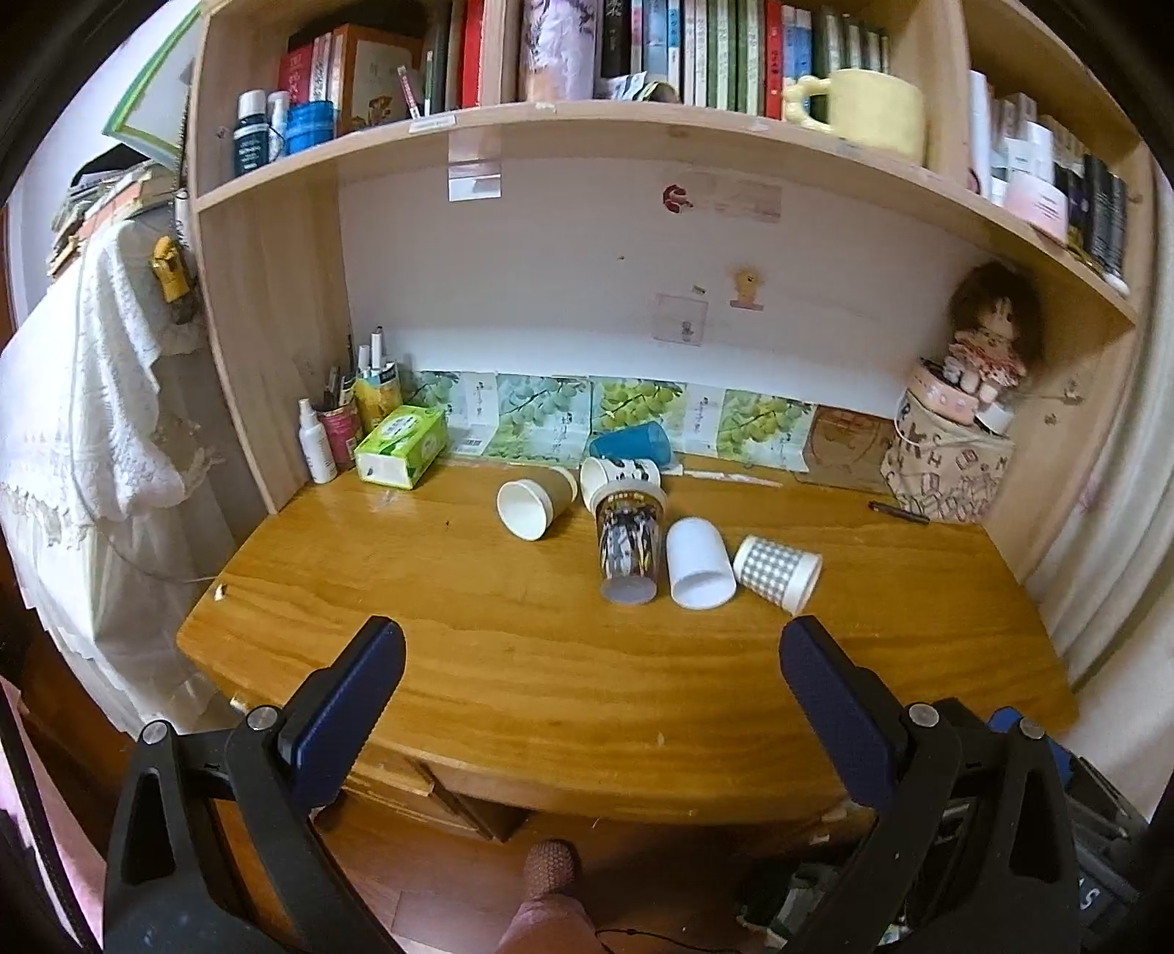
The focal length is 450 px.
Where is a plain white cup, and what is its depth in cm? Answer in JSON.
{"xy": [698, 563], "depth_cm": 42.7}
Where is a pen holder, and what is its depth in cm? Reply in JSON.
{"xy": [378, 392], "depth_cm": 63.1}
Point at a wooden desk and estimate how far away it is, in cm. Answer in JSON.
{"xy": [513, 660], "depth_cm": 39.2}
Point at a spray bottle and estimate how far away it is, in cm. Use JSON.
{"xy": [316, 444], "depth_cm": 57.1}
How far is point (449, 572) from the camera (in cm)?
47.7
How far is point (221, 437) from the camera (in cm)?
47.5
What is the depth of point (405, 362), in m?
0.696
